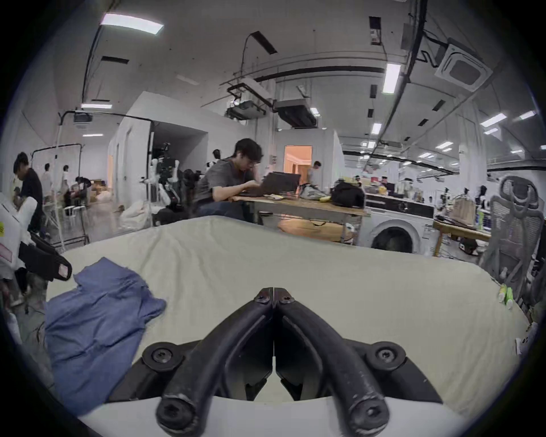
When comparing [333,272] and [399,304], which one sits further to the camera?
[333,272]

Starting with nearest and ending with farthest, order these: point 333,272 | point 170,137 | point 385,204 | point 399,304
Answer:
point 399,304
point 333,272
point 385,204
point 170,137

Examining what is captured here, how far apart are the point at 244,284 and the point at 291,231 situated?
3.504 feet

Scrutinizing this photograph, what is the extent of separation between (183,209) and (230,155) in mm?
3257

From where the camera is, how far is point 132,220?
7.379 ft

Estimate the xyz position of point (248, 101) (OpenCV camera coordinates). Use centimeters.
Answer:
(-79.9, -382.0, 435.4)

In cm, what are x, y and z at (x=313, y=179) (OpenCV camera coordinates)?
(151.2, -146.7, 574.2)

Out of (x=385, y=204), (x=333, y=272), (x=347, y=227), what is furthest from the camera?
(x=347, y=227)

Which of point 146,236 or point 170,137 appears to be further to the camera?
point 170,137

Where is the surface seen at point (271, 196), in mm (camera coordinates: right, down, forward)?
(-12, -150, 1093)

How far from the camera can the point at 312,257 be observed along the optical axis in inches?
24.61

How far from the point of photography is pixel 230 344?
0.054 metres

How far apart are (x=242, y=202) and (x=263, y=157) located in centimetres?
486.6

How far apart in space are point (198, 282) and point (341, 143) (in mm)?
7753

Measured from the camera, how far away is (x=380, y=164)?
5.963 meters

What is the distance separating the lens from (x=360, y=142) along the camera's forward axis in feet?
20.080

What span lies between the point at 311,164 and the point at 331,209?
5.250 metres

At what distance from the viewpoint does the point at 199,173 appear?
4013mm

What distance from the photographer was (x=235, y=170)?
133.0cm

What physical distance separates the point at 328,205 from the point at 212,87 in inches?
245.96

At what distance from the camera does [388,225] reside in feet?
3.163

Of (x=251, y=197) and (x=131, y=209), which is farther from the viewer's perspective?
(x=131, y=209)

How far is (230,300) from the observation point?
346 mm
